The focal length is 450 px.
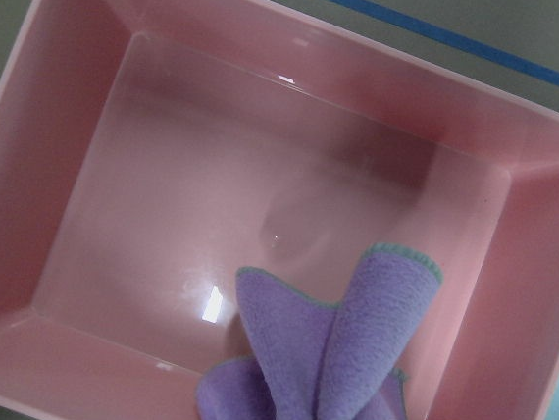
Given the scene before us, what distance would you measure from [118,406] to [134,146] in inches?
6.78

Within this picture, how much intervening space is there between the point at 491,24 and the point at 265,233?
0.757ft

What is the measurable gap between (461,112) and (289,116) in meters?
0.118

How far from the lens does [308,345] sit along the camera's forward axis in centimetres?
18.7

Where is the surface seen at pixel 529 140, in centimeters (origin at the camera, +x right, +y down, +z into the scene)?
(15.4, -4.3, 27.7)

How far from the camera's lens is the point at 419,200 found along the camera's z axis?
0.330 meters

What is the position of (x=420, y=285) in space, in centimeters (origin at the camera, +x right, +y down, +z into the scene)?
(5.8, 3.1, 18.7)

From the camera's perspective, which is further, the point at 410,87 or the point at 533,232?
the point at 533,232

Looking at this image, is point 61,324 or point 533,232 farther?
point 61,324

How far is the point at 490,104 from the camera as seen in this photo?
0.811 ft

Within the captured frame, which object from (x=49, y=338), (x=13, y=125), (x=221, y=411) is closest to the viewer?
(x=221, y=411)

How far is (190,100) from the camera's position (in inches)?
12.97

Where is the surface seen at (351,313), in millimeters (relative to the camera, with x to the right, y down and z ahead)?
(30, 42, 185)

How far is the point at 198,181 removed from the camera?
1.077 feet

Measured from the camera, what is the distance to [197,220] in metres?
0.328

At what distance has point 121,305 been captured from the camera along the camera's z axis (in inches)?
12.83

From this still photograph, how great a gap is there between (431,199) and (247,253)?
0.140 metres

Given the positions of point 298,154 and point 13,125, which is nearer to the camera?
point 13,125

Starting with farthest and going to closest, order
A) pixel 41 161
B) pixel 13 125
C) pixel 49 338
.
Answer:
1. pixel 49 338
2. pixel 41 161
3. pixel 13 125

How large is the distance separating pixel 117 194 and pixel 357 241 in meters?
0.176

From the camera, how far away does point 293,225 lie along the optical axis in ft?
1.079

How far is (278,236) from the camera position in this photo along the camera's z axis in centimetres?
32.9

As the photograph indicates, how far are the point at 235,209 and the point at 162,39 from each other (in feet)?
0.439
